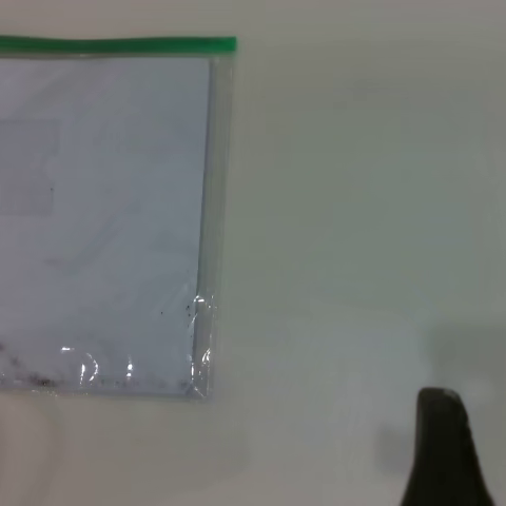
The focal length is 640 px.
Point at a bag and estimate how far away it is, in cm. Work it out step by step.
Location: (101, 211)
Endpoints: (113, 394), (115, 40)
Apparent size = sqrt((115 - 113)**2 + (394 - 40)**2) = 354 px
True size ~ 23.8 cm
Distance = focal length * true size / apparent size = 640 * 23.8 / 354 = 43.0 cm
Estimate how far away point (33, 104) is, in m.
0.438
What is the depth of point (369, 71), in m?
0.426
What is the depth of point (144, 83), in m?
0.436
